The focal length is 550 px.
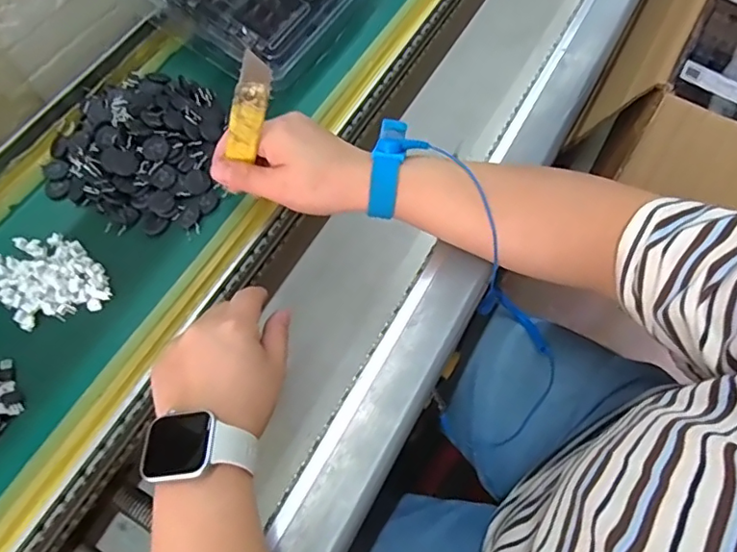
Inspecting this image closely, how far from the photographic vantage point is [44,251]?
417mm

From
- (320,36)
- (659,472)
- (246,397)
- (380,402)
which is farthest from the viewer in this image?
(320,36)

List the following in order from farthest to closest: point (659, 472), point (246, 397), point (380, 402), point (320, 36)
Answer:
point (320, 36)
point (380, 402)
point (246, 397)
point (659, 472)

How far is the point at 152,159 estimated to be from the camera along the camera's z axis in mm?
432

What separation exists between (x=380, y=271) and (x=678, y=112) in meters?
0.31

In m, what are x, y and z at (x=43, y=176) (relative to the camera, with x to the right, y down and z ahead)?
(-0.264, -0.081, 0.450)

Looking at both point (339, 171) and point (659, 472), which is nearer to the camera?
point (659, 472)

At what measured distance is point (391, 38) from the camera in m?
0.53

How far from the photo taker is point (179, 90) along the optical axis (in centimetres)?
47.4

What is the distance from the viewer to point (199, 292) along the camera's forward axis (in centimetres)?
41.1

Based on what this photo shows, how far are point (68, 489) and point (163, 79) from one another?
34.2 centimetres

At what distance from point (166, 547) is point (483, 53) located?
636mm

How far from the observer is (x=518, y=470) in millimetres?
538

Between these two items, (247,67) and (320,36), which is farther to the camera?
(320,36)

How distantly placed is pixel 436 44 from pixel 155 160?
1.082 ft

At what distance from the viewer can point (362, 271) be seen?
1.758 ft

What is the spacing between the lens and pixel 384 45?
523mm

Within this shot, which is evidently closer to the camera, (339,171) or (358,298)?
(339,171)

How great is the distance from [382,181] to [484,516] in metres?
0.34

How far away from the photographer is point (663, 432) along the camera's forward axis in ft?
0.90

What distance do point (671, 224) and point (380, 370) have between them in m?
0.22

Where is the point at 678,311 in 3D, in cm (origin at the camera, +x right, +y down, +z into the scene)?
(18.6, 2.1, 33.1)

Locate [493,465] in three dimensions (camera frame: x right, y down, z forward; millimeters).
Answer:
(125, 190, 555)
